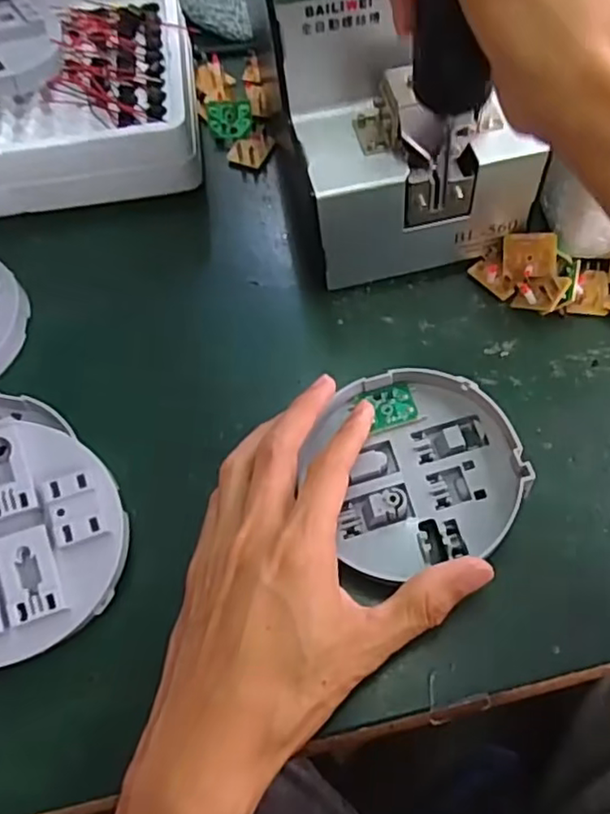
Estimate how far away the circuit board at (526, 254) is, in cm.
36.9
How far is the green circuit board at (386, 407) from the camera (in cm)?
32.4
